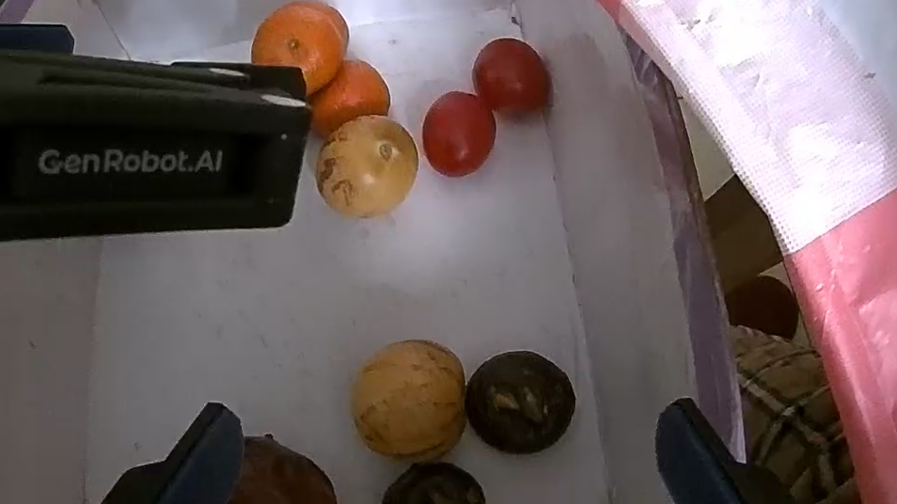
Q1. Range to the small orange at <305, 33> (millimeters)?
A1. 235 mm.

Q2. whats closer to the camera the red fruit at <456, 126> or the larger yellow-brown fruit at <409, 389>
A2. The larger yellow-brown fruit.

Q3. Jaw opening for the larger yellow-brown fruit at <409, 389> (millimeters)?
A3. 42 mm.

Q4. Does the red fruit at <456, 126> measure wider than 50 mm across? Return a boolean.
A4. False

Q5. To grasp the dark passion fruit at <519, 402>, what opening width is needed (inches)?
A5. 1.6 in.

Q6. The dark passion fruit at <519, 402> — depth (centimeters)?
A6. 20.5 cm.

